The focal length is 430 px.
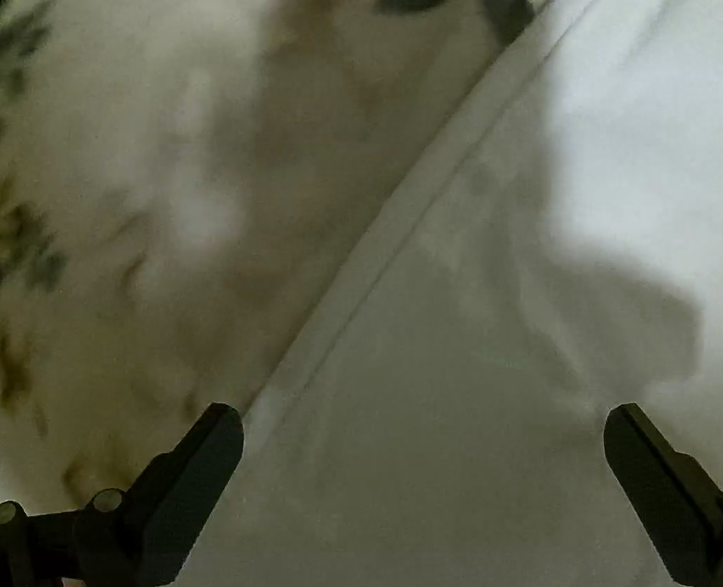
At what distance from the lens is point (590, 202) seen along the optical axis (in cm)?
11.3

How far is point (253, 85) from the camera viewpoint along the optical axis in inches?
4.61

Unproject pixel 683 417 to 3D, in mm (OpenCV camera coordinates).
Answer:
(113, 46, 117)

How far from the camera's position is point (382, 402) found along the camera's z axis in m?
0.130

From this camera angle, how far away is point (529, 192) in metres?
0.115

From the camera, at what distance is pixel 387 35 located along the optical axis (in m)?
0.113

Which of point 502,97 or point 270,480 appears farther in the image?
point 270,480

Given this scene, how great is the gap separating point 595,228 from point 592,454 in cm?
7.7

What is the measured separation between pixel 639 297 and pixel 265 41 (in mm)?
143

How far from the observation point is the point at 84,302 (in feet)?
0.444

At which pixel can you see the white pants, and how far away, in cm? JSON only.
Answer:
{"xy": [637, 200], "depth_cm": 11.1}

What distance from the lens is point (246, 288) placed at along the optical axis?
5.08 inches

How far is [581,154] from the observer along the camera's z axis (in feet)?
0.367

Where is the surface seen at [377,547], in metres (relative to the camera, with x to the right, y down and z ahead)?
(0.003, 0.092, 0.137)

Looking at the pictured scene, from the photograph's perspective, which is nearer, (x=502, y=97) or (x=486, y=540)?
(x=502, y=97)

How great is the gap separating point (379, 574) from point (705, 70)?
0.222 m

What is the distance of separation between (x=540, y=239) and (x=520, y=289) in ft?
0.052
